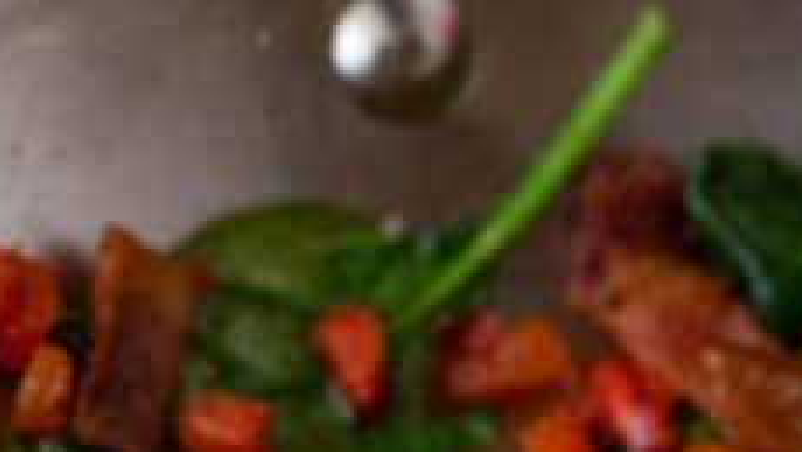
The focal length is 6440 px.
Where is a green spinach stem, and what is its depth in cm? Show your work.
Pixel: (548, 169)
Opposite edges: (422, 320), (667, 15)
Size in the image = √((667 - 422)² + (320 - 15)²) = 391 px
Real size ≈ 4.3 cm
Distance from the camera = focal length · real size / size in the image = 6440 · 4.3 / 391 = 70.8 cm
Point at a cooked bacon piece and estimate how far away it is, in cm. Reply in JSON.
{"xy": [761, 373], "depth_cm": 69.4}
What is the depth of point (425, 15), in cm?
71.4
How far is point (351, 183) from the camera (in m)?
0.712
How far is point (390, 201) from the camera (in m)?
0.714
